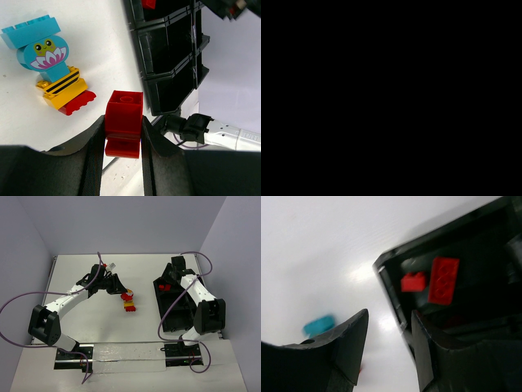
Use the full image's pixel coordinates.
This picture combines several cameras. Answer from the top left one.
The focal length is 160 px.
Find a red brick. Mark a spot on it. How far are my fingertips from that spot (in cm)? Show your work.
Where the fingertips would meet: at (123, 118), depth ≈ 14.9 cm
Red brick: at (123, 112), depth ≈ 13.6 cm
Ahead = object depth - fingertip depth = 13.6 - 14.9 = -1.3 cm
Right of the fingertips ≈ 0.0 cm
Down from the fingertips ≈ -0.6 cm
Total distance = sqrt(ahead^2 + right^2 + down^2) = sqrt((-1.3)^2 + 0.0^2 + (-0.6)^2) = 1.4 cm
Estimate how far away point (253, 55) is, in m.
0.552
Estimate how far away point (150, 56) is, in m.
0.367
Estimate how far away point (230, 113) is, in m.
0.721
